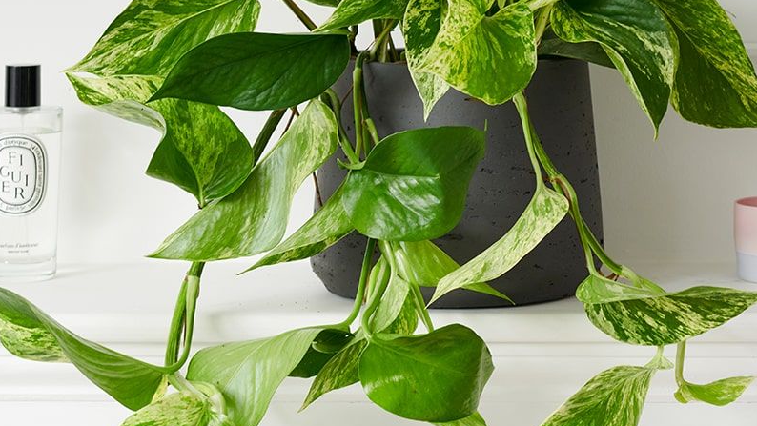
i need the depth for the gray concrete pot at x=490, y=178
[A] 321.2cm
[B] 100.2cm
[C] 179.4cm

[B] 100.2cm

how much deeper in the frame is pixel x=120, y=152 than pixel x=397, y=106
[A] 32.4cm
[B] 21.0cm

[B] 21.0cm

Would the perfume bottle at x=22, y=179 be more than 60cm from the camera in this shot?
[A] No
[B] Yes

[B] Yes

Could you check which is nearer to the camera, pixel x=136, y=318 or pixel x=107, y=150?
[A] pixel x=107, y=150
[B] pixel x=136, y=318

[B] pixel x=136, y=318

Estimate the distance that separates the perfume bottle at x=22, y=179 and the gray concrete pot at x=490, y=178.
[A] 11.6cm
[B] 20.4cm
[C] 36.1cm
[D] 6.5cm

[C] 36.1cm

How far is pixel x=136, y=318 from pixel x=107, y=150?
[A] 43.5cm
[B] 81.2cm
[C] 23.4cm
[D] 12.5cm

[C] 23.4cm

